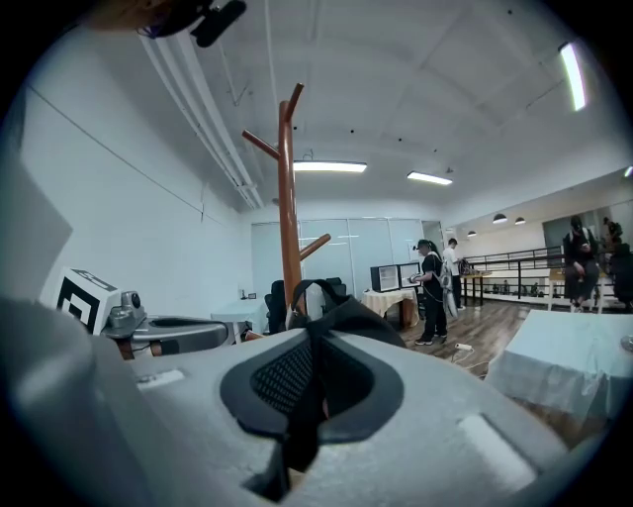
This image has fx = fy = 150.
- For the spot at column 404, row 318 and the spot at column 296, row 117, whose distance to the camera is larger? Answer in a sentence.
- Of the two, the spot at column 404, row 318 and the spot at column 296, row 117, the farther is the spot at column 404, row 318.
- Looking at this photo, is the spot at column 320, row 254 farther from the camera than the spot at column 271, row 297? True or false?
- true
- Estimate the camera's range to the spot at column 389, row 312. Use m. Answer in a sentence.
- By my estimate, the spot at column 389, row 312 is 2.87 m from the camera.
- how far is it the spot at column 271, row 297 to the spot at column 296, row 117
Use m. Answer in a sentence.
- The spot at column 271, row 297 and the spot at column 296, row 117 are 2.71 m apart.
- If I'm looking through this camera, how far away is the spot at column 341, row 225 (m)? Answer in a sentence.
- The estimated depth of the spot at column 341, row 225 from the camera is 3.19 m.
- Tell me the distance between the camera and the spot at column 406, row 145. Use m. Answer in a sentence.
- Along the camera's viewing axis, the spot at column 406, row 145 is 2.44 m out.
